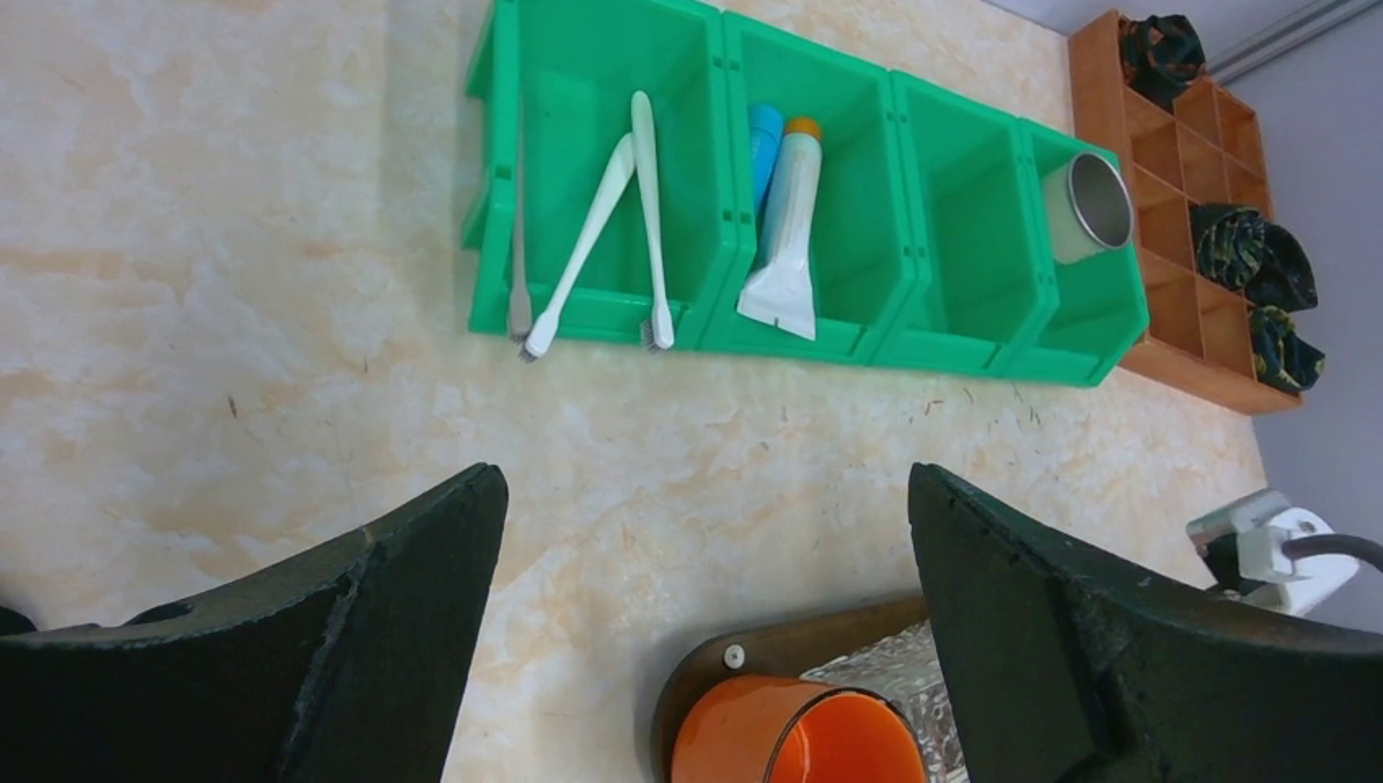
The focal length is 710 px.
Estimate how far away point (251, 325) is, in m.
0.312
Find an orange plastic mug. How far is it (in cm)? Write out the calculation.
Location: (814, 741)
Opposite edges: (680, 729), (909, 729)
Apparent size = 909 − 680 = 229 px
Real size ≈ 10.5 cm
Depth = focal length × real size ÷ apparent size = 710 × 10.5 ÷ 229 = 32.6 cm
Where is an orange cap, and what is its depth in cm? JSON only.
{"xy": [801, 128], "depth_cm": 45.7}
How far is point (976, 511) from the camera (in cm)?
11.4
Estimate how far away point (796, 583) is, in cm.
42.1
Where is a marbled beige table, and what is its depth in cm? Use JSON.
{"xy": [211, 325], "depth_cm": 30.4}
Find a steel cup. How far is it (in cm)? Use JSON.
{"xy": [1091, 203], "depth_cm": 52.2}
